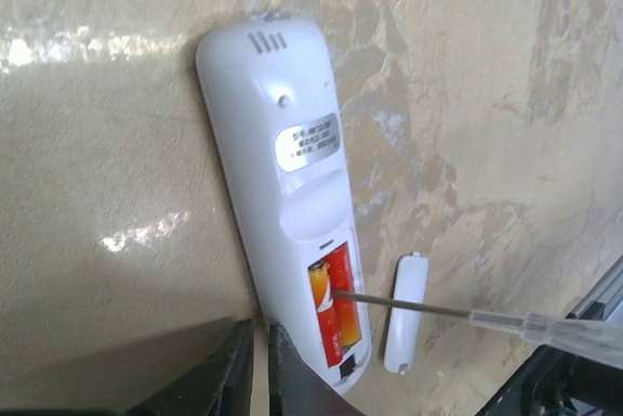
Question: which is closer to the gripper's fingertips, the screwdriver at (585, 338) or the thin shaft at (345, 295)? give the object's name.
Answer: thin shaft

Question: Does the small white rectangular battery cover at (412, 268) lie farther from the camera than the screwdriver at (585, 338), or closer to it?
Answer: farther

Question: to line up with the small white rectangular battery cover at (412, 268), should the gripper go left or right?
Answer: right

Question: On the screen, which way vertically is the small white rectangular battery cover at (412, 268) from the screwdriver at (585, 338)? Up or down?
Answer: up

